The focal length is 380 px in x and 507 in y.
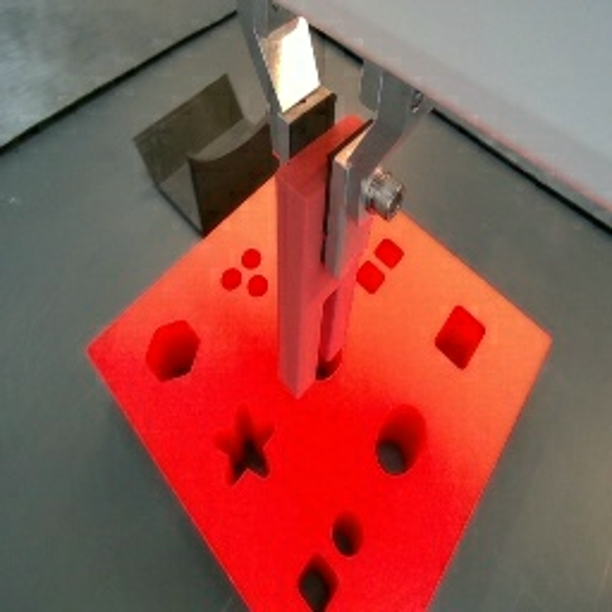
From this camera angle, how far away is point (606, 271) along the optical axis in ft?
1.162

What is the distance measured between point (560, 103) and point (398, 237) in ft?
0.792

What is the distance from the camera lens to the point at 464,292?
276 mm

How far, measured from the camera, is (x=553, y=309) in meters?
0.335

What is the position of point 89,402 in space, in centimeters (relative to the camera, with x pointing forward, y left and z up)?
(28.5, 16.1, -5.4)

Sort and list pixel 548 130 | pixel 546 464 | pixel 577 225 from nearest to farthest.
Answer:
pixel 548 130 < pixel 546 464 < pixel 577 225

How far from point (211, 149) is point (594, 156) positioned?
0.391 metres

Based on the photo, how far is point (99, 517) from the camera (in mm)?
250

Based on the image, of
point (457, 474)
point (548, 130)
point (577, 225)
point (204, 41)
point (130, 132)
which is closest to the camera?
point (548, 130)

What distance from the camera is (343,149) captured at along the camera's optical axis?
5.07 inches

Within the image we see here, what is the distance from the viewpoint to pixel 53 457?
0.266m

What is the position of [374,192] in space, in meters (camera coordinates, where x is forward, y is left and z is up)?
(0.113, -0.023, 0.026)

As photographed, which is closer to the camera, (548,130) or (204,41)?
(548,130)

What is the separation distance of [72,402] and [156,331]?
0.092 meters

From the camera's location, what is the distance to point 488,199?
1.285 feet

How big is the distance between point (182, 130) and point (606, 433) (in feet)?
1.404

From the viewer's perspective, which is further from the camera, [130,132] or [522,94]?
[130,132]

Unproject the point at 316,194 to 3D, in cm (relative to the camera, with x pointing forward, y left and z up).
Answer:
(12.0, -0.6, 2.7)

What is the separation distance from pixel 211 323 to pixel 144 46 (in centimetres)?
36.7

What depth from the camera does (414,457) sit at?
0.789ft

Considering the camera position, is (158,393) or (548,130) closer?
(548,130)

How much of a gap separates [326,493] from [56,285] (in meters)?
0.277

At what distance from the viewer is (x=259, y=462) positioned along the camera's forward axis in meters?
0.251
